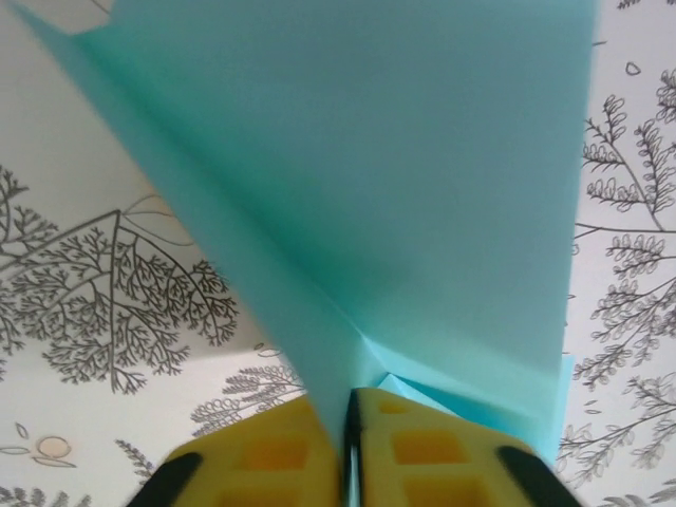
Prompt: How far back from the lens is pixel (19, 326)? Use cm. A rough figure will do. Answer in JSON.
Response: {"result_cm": 9}

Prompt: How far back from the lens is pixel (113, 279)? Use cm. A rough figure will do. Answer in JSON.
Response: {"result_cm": 9}

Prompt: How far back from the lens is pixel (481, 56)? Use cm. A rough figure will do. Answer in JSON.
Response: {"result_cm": 9}

